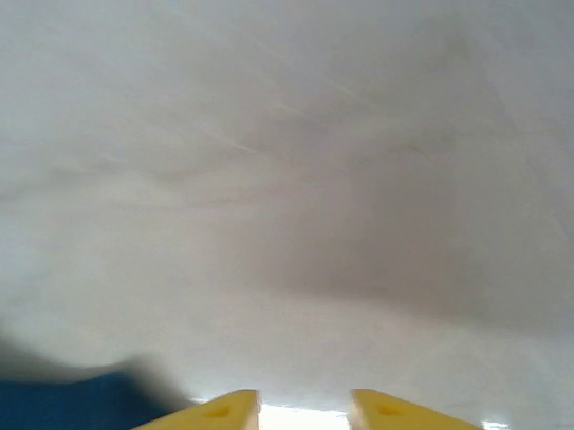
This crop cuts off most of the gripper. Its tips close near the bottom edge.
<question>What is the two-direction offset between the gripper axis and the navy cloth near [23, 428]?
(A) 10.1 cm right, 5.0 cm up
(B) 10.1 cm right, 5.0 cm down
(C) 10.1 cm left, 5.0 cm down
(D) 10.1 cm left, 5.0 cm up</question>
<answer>C</answer>
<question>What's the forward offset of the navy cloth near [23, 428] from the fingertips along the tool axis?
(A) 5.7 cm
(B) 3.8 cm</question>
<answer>B</answer>
